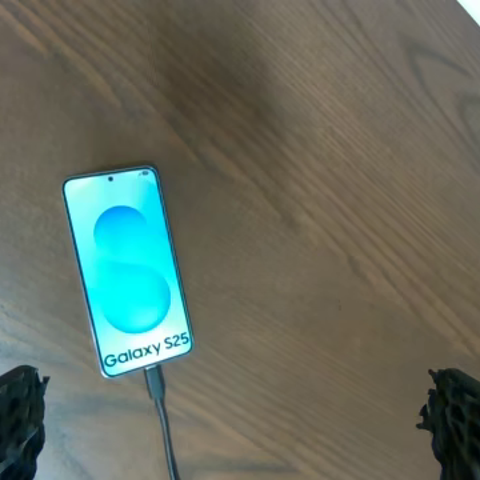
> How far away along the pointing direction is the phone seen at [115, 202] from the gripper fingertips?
0.222 meters
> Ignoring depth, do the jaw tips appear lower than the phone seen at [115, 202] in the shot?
Yes
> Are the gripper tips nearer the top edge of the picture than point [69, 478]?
Yes
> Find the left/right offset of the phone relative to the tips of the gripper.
Left: 0.087 meters
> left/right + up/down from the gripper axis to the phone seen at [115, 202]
Left: 0.087 meters and down: 0.040 meters
